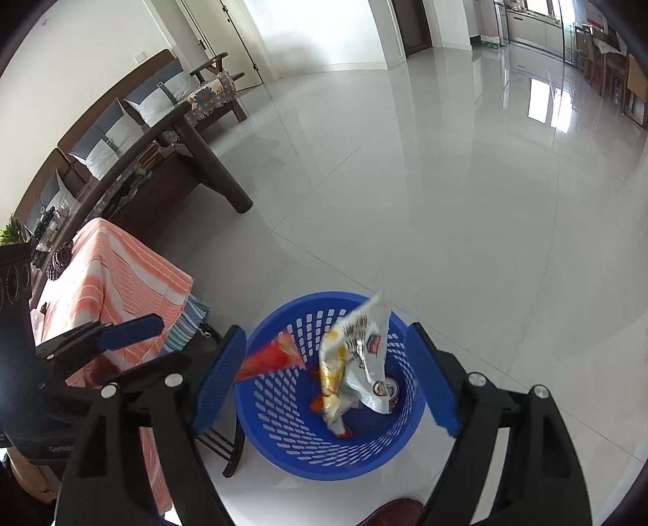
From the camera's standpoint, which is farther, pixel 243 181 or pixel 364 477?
pixel 243 181

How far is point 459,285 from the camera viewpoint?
1.779 ft

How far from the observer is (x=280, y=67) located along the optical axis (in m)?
2.082

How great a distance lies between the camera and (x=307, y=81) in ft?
5.918

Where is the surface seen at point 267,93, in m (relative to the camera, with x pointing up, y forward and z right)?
(1.680, 1.928, -0.532)

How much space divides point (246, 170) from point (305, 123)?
0.456m

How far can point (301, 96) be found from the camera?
157.6 cm

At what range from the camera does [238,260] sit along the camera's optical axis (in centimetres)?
79.3

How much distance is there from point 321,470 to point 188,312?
1.680 ft

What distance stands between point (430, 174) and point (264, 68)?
8.577 ft

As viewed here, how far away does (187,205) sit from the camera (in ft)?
3.683

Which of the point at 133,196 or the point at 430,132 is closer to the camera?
the point at 133,196

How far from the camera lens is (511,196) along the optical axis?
61.8 cm

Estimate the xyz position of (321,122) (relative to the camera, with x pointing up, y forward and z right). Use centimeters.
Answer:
(78.3, 118.4, -0.8)

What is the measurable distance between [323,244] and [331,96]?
1286 millimetres

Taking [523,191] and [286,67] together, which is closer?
[523,191]

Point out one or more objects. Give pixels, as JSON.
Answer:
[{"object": "red wrapper", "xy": [269, 360]}, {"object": "white snack bag", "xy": [357, 356]}]

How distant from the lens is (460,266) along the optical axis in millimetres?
565
